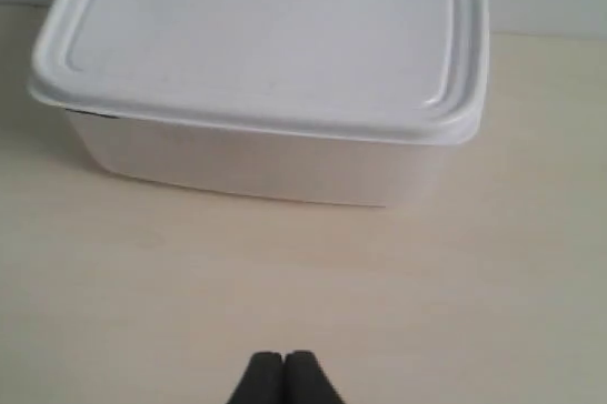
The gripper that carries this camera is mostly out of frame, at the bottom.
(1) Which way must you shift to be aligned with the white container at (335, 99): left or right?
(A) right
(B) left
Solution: (A)
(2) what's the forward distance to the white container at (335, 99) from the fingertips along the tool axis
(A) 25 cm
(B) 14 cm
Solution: (B)
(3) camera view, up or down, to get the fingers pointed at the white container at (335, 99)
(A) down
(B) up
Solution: (B)
